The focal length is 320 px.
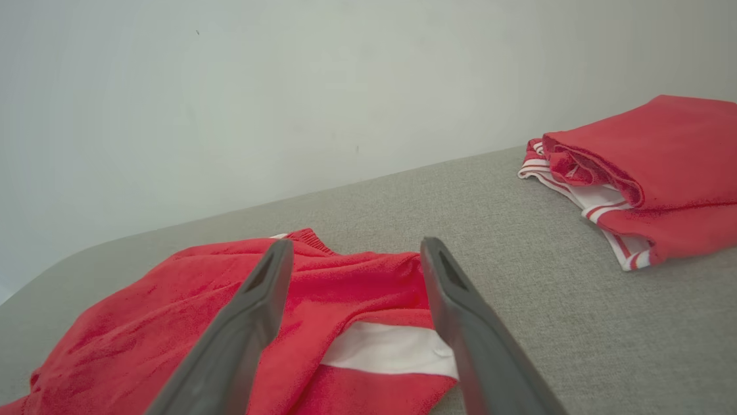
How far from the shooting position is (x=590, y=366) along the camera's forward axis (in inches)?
5.85

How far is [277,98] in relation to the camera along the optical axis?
1.837 ft

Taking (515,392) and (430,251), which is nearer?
(515,392)

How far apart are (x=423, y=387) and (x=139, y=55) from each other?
668 mm

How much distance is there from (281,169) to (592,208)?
51.4cm

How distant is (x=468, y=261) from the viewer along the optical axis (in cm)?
23.1

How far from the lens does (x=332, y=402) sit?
148 mm

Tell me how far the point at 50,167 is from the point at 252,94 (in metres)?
0.493

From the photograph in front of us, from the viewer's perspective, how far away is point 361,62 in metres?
0.523

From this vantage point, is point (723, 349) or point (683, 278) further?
point (683, 278)

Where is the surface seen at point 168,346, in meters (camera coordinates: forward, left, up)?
(0.190, 0.125, -0.087)

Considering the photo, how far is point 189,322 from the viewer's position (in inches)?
7.90

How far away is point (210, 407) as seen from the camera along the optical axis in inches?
2.18

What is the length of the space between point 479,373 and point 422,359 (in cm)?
10.2

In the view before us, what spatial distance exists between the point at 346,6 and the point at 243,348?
0.531m

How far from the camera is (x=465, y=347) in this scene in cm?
6.9

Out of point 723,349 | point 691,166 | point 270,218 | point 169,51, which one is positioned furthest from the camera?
point 169,51

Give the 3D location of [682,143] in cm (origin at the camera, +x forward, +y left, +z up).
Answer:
(22.6, -22.4, 4.6)

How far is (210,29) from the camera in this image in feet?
1.711

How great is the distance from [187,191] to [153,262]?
318mm

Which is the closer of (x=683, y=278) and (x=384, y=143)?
(x=683, y=278)

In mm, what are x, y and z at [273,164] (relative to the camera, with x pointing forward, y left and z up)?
(616, 179, 80)

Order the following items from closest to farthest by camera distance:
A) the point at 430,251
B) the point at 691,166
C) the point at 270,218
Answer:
the point at 430,251 < the point at 691,166 < the point at 270,218
